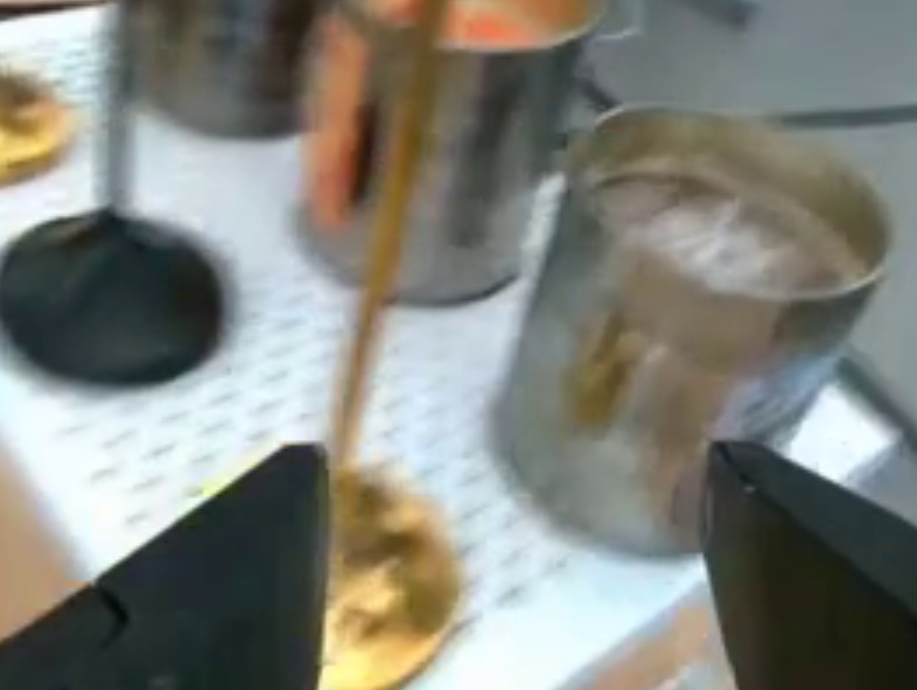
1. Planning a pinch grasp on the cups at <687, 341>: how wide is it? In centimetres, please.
6.8 cm
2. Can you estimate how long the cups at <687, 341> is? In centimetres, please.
11.2 cm
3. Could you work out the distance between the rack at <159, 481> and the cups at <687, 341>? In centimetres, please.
12.9 cm
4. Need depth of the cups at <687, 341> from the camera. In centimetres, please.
24.0 cm
